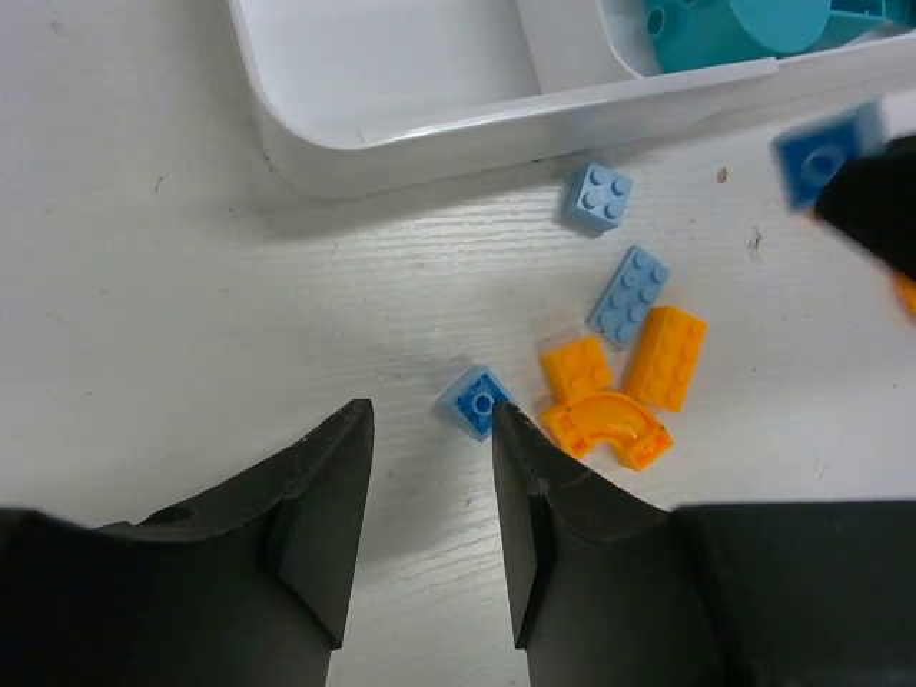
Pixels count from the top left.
What's the remaining forward stroke to the tiny blue lego at column 477, row 401 (centimeters)? Number only.
=> 1.0
Which side would I find the tiny blue lego at column 477, row 401 on relative to my fingers, left or right?
=> right
